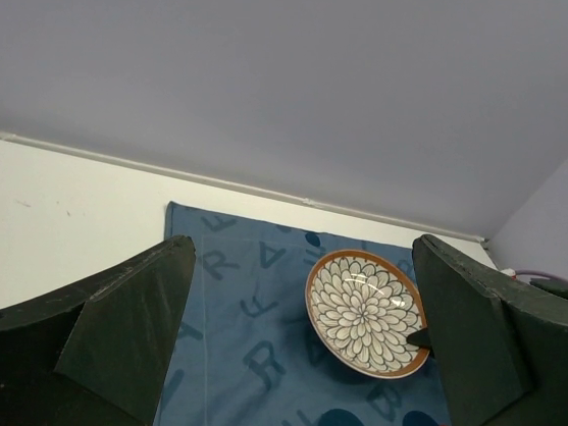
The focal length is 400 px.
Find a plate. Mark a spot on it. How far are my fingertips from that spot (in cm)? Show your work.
Where the fingertips would meet: pixel (303, 240), depth ≈ 14.9 cm
Plate: pixel (364, 307), depth ≈ 61.2 cm
Forward = object depth - fingertip depth = 61.2 - 14.9 = 46.3 cm
Right of the fingertips ≈ 7.6 cm
Down from the fingertips ≈ 15.4 cm
Total distance = sqrt(forward^2 + right^2 + down^2) = sqrt(46.3^2 + 7.6^2 + 15.4^2) = 49.4 cm
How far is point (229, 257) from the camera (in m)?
0.62
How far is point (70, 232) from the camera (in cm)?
53.3
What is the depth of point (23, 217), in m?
0.52
